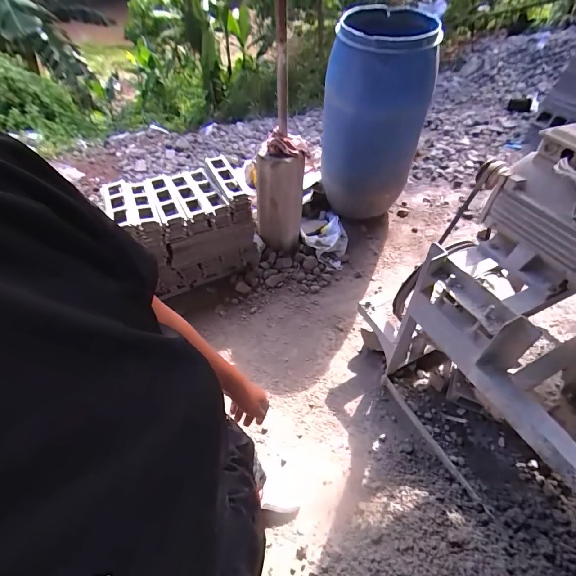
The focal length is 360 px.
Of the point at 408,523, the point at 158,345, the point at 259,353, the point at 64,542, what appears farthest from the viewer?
the point at 259,353

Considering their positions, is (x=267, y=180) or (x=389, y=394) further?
(x=267, y=180)

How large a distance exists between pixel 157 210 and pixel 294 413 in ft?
3.367

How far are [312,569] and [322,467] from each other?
0.971ft

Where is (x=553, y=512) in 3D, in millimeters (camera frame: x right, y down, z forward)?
(874, 740, 1189)

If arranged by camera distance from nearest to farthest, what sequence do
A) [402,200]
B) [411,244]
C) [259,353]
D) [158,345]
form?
[158,345]
[259,353]
[411,244]
[402,200]

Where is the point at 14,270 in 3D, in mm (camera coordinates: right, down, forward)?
(-152, -10, 201)

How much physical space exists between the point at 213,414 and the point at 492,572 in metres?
1.155

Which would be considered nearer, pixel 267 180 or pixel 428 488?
pixel 428 488

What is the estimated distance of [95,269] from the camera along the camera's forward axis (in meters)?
0.247

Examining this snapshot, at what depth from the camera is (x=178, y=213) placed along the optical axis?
150.8cm

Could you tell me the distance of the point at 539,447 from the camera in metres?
0.857

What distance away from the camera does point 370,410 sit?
4.696 ft

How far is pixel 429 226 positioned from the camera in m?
2.190

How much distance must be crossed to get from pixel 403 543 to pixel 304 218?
1725mm

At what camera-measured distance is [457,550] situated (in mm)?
1041

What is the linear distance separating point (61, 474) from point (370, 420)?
53.95 inches

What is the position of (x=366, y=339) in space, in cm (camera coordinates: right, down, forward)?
(33.7, 22.1, 154.9)

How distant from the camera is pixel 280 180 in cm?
163.3

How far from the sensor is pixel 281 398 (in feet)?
4.838

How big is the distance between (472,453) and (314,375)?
25.65 inches

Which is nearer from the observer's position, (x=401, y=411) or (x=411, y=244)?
(x=401, y=411)

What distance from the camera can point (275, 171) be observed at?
1.575 meters
